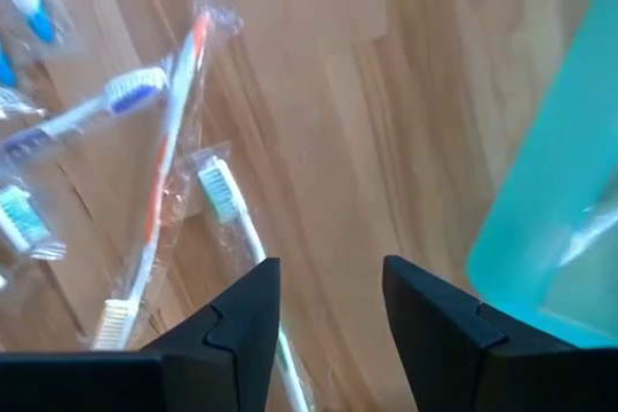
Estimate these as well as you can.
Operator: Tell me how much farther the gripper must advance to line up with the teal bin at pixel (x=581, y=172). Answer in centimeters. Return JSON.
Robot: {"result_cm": 8.2}
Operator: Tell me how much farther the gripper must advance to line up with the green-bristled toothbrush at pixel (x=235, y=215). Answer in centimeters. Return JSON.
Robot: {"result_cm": 9.1}
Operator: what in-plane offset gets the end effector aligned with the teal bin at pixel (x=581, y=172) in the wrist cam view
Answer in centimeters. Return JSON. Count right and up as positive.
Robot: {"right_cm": 12.7, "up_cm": 0.7}
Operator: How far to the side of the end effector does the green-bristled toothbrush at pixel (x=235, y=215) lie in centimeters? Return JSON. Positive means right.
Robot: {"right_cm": -4.8}
